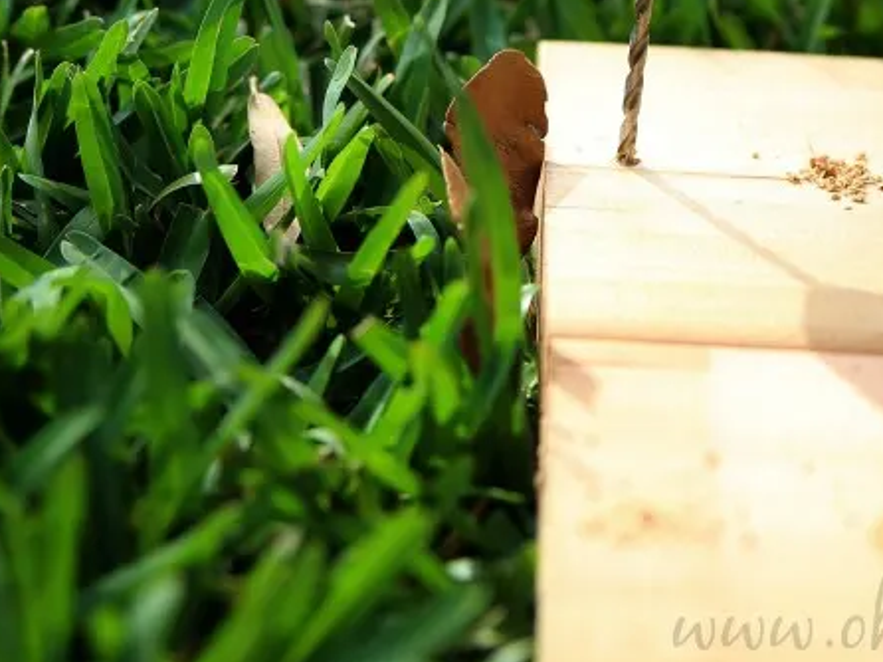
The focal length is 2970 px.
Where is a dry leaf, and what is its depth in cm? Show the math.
Pixel: (515, 151)
Edge pixels: (476, 365), (511, 50)
Size in pixels = sqrt((511 - 476)^2 + (365 - 50)^2) = 317 px
Real size: about 6.0 cm
Distance from the camera = focal length * real size / size in pixels = 2970 * 6.0 / 317 = 56.2 cm
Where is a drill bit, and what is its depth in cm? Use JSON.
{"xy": [640, 44], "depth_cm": 54.8}
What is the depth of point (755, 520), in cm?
49.1
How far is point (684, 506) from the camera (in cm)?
49.2
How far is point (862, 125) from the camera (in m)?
0.586
